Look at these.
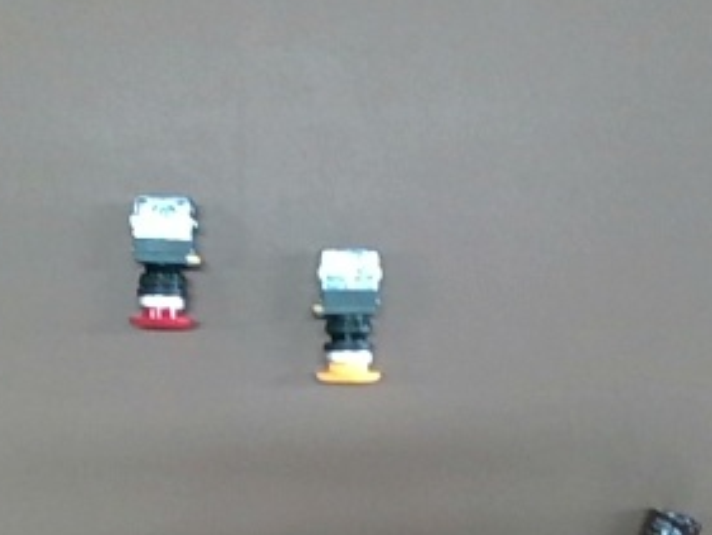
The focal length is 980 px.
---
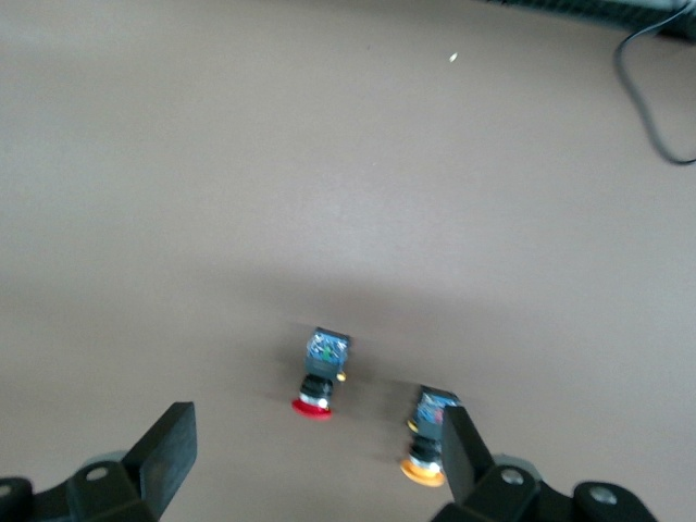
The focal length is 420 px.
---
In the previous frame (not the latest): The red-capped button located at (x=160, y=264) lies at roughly 22.9 inches from the camera.
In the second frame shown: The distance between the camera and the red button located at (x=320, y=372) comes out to 15.0 inches.
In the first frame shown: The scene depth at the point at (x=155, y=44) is 23.7 inches.
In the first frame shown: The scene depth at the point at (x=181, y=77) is 23.8 inches.
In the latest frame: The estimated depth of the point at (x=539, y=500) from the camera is 3.9 inches.
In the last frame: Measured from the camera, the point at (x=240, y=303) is 16.3 inches away.
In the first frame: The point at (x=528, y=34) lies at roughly 24.2 inches from the camera.
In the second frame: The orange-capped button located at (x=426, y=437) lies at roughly 15.1 inches from the camera.
